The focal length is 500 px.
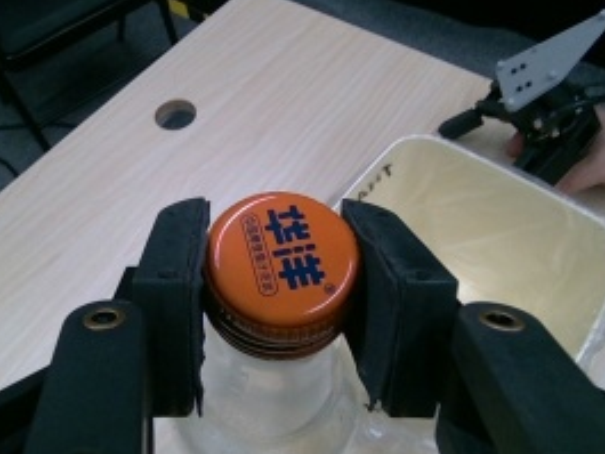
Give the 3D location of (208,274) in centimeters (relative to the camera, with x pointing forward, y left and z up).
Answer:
(8.7, 1.7, -0.9)

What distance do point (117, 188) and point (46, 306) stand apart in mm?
143

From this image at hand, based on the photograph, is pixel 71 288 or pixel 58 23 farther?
pixel 58 23

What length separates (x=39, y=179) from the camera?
20.01 inches

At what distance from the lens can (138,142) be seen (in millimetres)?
538

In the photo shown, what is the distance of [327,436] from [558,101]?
1.264 ft

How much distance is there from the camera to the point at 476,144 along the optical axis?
21.54 inches

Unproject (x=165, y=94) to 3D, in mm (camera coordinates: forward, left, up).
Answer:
(578, 166, 161)

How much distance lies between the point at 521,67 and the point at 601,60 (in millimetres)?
1151

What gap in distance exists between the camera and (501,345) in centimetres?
7.0

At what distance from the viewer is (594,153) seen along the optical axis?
458mm

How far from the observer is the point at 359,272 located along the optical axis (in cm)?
9.1

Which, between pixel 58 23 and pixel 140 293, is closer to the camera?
pixel 140 293

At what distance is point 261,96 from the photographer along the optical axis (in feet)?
1.905

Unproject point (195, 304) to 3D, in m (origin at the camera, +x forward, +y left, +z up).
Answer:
(0.077, 0.017, -0.012)

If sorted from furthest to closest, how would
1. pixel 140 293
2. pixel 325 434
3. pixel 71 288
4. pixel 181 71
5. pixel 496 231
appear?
pixel 181 71 > pixel 71 288 > pixel 496 231 > pixel 325 434 > pixel 140 293

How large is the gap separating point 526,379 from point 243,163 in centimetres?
48.2

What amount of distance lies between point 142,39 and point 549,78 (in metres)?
1.448

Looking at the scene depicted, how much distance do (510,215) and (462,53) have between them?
4.140 feet

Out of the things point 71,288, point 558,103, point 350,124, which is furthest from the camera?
point 350,124

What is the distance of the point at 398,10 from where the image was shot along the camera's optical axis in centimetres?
159.4

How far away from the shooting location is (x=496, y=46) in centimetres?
150.3

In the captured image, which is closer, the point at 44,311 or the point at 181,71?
the point at 44,311
